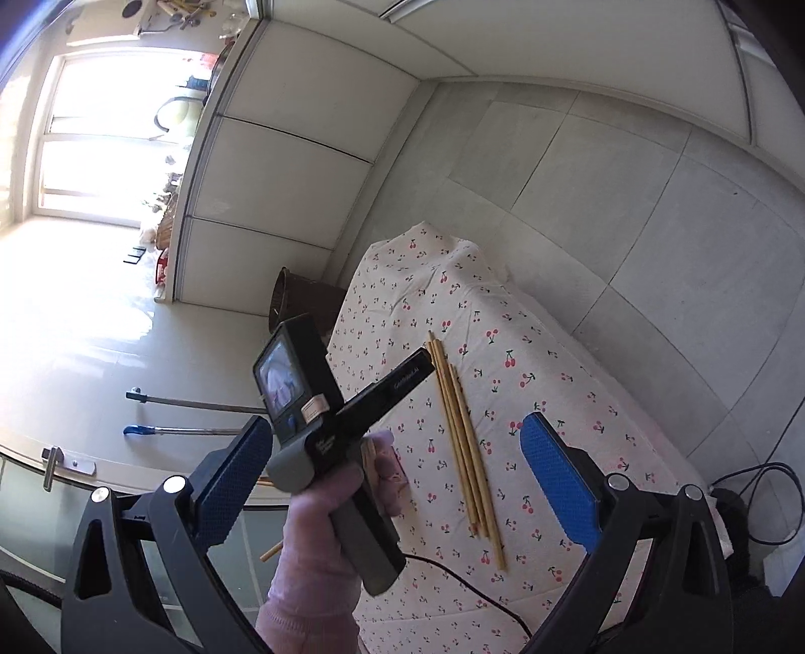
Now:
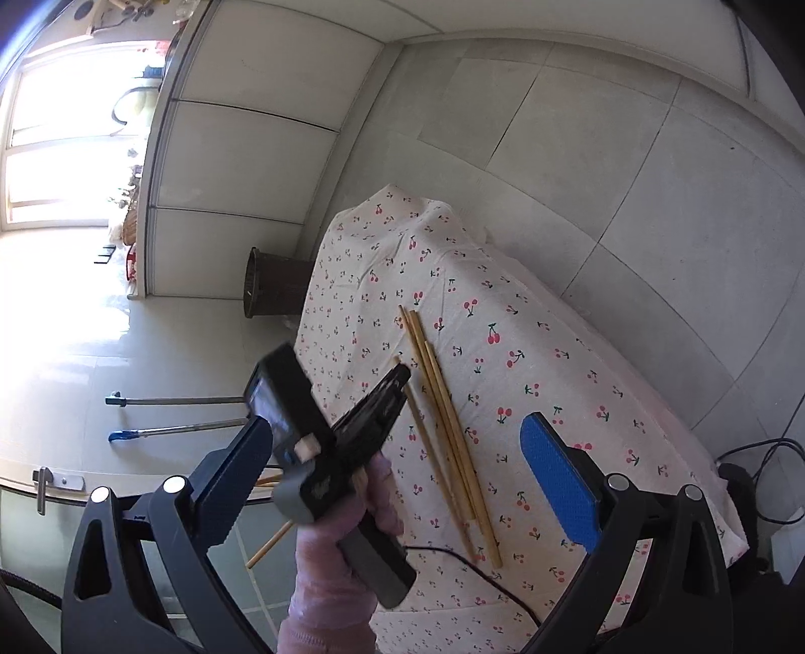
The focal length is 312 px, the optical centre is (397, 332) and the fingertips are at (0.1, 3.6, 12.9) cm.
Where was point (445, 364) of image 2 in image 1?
[466, 384]
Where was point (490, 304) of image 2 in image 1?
[509, 334]
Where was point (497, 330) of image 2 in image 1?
[514, 356]
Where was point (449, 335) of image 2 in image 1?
[471, 359]
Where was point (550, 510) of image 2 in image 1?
[551, 511]
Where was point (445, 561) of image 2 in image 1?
[451, 566]
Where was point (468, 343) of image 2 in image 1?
[488, 367]
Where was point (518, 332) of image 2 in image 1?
[531, 358]
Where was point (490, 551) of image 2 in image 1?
[495, 553]
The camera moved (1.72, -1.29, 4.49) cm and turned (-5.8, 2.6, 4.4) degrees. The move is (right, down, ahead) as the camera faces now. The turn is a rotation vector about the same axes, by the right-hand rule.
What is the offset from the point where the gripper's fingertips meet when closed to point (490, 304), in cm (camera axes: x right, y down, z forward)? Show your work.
In image 1: (509, 334)
Lens distortion: small
Without the rotation = (509, 334) rotated by (5.8, -2.6, -4.4) degrees = (492, 295)
Shift in y = 295 - 304 = -9 px, too small to triangulate
Depth ~ 25.6 cm
Right of the camera ~ 8.0 cm
Down from the camera ~ -2.4 cm
Offset = (right, down, depth) - fingertips = (8.0, -2.4, 25.6) - (0.1, 3.6, 12.9) = (7.9, -6.0, 12.7) cm
Is that point where the fingertips would close? no
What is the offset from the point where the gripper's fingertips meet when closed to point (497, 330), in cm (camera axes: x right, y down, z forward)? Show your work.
In image 1: (514, 356)
Lens distortion: too large to triangulate
Depth ~ 24.6 cm
Right of the camera ~ 8.2 cm
Down from the camera ~ -0.2 cm
Offset = (right, down, depth) - fingertips = (8.2, -0.2, 24.6) - (0.1, 3.6, 12.9) = (8.1, -3.8, 11.7) cm
Is that point where the fingertips would close? no
